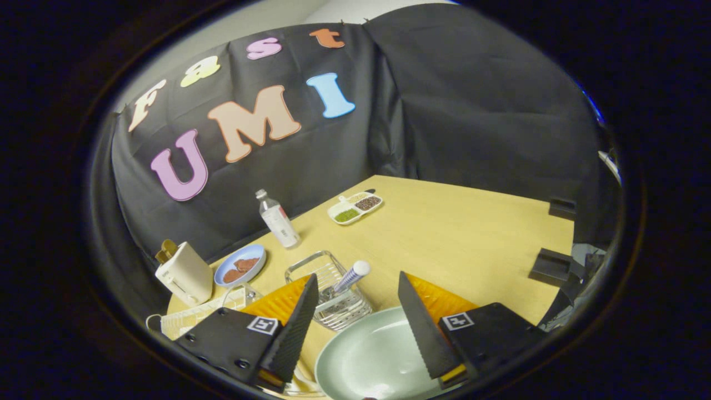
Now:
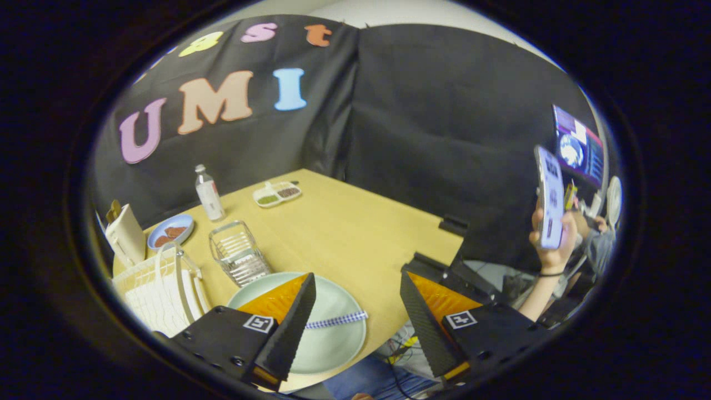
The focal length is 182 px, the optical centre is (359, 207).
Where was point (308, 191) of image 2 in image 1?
[389, 198]
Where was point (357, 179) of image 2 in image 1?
[432, 176]
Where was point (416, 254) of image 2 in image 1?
[542, 251]
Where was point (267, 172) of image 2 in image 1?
[337, 185]
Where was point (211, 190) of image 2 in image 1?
[280, 216]
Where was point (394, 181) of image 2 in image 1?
[472, 170]
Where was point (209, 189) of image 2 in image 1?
[277, 215]
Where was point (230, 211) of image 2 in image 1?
[305, 235]
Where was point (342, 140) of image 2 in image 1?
[405, 138]
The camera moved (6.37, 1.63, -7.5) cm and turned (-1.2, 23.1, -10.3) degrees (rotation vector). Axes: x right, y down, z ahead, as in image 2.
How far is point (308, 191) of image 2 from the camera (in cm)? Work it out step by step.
In image 1: (389, 198)
Lens distortion: small
With the camera's turn undone = (389, 198) rotated by (1.2, -23.1, 10.3) degrees = (316, 193)
Shift in x = 316 - 308 = 8 px, too small to triangulate
Estimated depth ≈ 62.8 cm
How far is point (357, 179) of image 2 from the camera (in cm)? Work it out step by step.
In image 1: (432, 176)
Lens distortion: too large to triangulate
Estimated depth ≈ 136.1 cm
